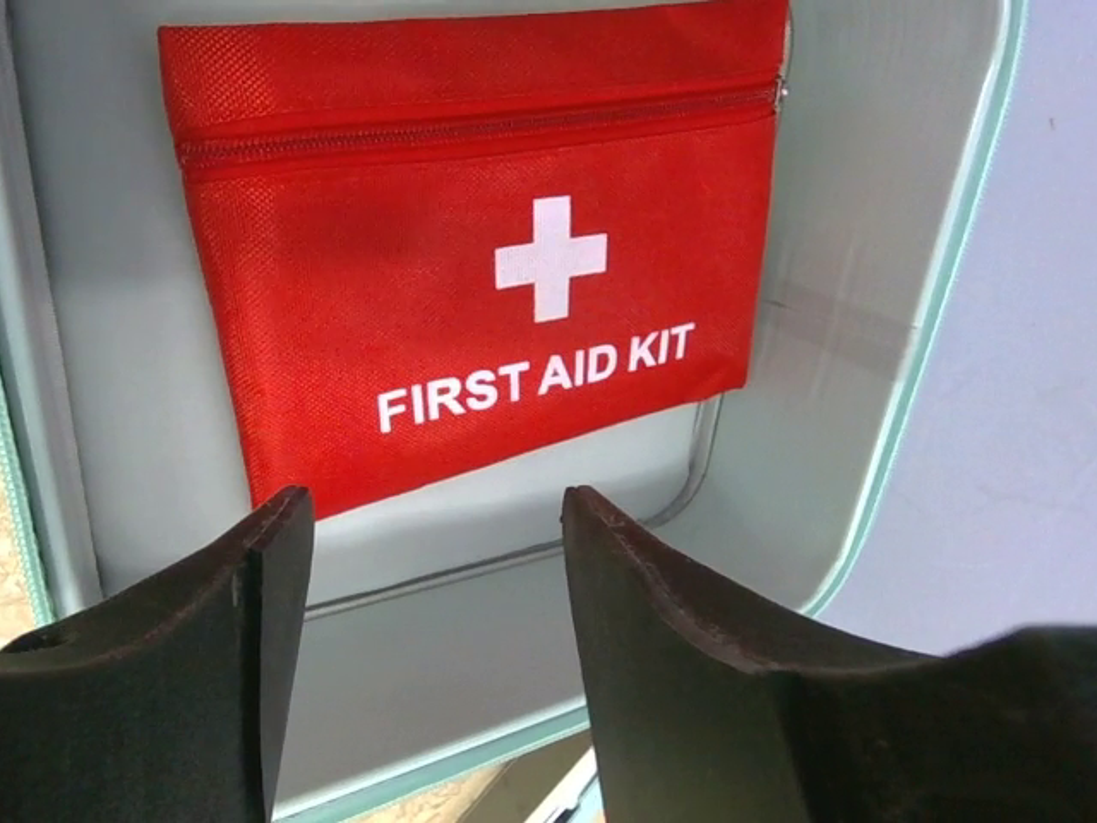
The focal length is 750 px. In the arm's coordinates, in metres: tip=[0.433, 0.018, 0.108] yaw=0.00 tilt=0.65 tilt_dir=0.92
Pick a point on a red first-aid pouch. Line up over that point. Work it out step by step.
Red first-aid pouch: pixel (477, 258)
Going straight down, the gripper lands at: (333, 390)
Gap right in the picture ≈ 0.042 m
Gap up in the picture ≈ 0.035 m
Picture right, in the arm's axes = (cos(yaw), sin(yaw)) = (cos(0.00), sin(0.00)) = (1.000, 0.000)
Picture up, in the arm's axes = (-sin(yaw), cos(yaw)) = (0.000, 1.000)
Move = gap right × picture right + gap up × picture up = 0.042 × (1.000, 0.000) + 0.035 × (0.000, 1.000) = (0.042, 0.035) m
Goal = tip + move = (0.433, 0.018) + (0.042, 0.035) = (0.475, 0.053) m
Distance to move = √(0.042² + 0.035²) = 0.055 m
Lined up before the move (within 0.02 m)? 0.055 ≥ 0.02, so no
